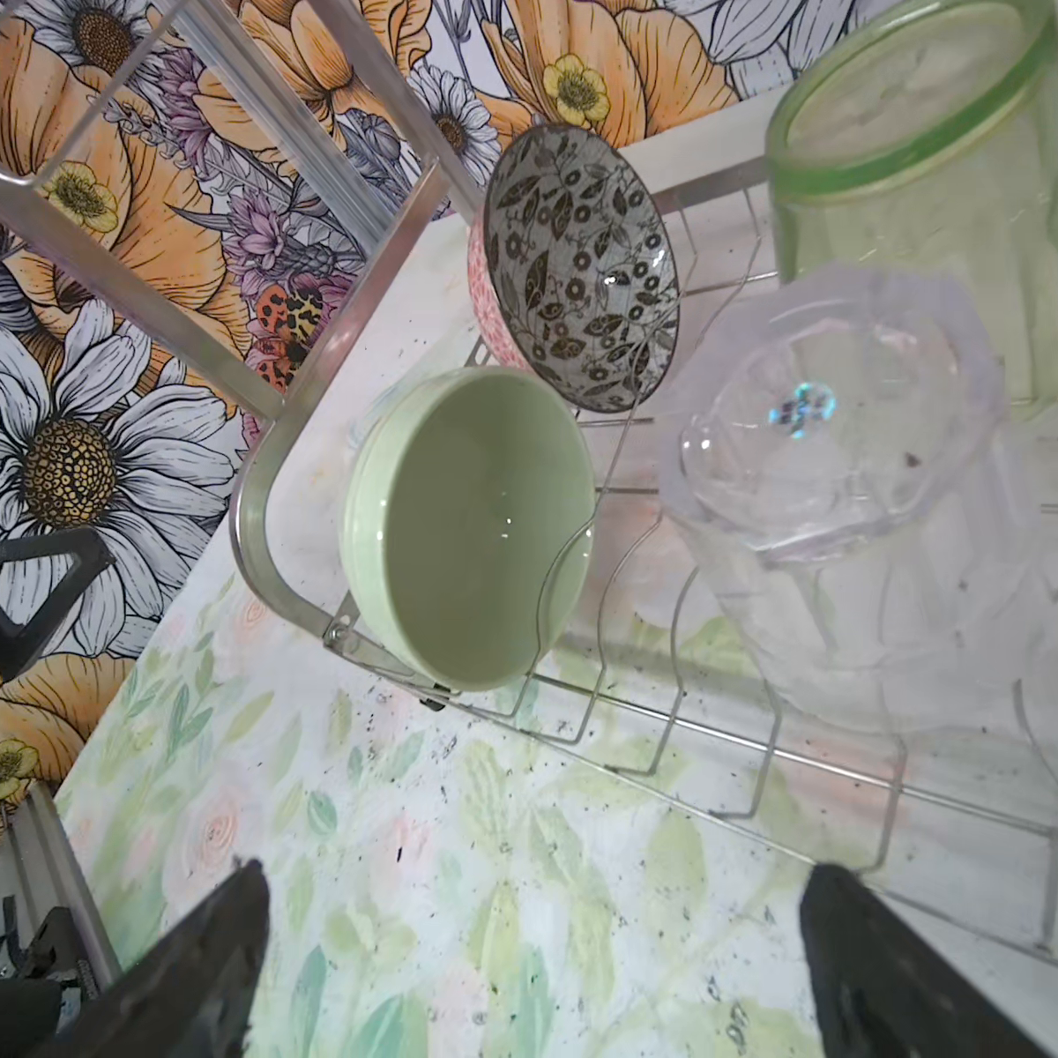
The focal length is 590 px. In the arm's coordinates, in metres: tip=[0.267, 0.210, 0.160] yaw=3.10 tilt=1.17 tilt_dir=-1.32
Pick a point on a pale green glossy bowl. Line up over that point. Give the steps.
Pale green glossy bowl: at (467, 509)
Spot straight below the gripper: (786, 953)
Offset right in the image ≈ -0.067 m
Offset up in the image ≈ 0.143 m
Image right, in the arm's axes = (cos(yaw), sin(yaw)) = (cos(3.10), sin(3.10)) = (-0.999, 0.042)
Image up, in the arm's axes = (-sin(yaw), cos(yaw)) = (-0.042, -0.999)
Move = offset right × image right + offset up × image up = -0.067 × (-0.999, 0.042) + 0.143 × (-0.042, -0.999) = (0.061, -0.146) m
New position = tip + move = (0.267, 0.210) + (0.061, -0.146) = (0.328, 0.064) m
Distance to move = √(0.061² + (-0.146)²) = 0.158 m
Lined up before moving (within 0.02 m)? 0.158 ≥ 0.02, so no
